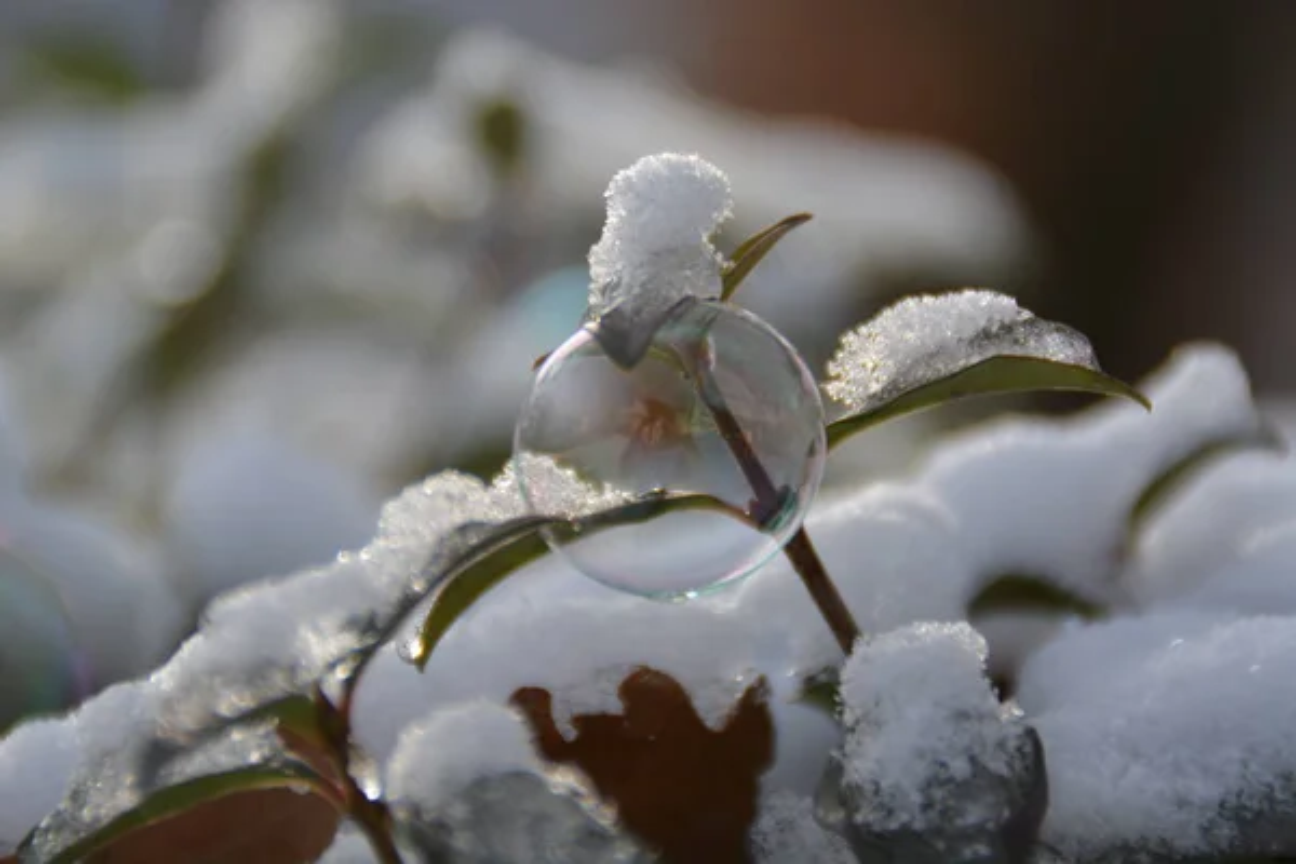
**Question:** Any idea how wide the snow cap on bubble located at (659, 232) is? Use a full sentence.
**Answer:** The snow cap on bubble located at (659, 232) has a width of 0.016 metres.

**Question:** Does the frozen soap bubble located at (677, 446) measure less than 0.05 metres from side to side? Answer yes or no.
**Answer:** yes

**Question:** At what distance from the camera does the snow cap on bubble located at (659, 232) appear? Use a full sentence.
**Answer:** In this image, the depth of the snow cap on bubble located at (659, 232) is roughly 0.292 metres.

